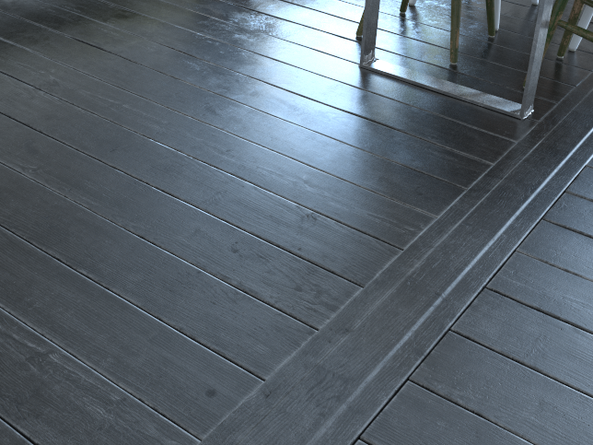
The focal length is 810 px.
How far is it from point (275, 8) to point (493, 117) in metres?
1.16

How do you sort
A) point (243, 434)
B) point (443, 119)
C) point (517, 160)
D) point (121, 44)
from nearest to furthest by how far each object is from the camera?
1. point (243, 434)
2. point (517, 160)
3. point (443, 119)
4. point (121, 44)

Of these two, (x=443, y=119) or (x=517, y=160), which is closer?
(x=517, y=160)

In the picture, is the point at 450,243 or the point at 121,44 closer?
the point at 450,243

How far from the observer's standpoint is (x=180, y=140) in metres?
2.31

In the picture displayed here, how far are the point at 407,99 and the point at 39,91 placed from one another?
1169 millimetres

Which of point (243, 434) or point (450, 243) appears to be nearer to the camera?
point (243, 434)

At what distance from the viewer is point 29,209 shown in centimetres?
200

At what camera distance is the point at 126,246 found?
1.89 metres

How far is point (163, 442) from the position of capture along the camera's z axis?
1448 mm

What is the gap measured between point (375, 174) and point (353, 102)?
44cm

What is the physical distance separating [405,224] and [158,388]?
0.76 m

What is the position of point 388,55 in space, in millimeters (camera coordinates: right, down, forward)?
(334, -605, 2901)

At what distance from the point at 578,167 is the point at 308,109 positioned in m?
0.82

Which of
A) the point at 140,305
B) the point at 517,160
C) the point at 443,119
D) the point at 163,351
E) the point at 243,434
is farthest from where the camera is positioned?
the point at 443,119

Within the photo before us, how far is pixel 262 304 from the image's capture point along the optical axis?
1748mm

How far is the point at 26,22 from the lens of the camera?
300 centimetres

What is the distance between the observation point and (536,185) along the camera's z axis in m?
2.18

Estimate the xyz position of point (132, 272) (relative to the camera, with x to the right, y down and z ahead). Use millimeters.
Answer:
(-359, 106, 1817)

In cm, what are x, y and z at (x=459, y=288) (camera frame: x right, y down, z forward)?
(36, 14, 181)

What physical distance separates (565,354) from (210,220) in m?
0.86

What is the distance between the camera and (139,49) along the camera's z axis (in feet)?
9.30

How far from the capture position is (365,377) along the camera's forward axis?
1582 mm
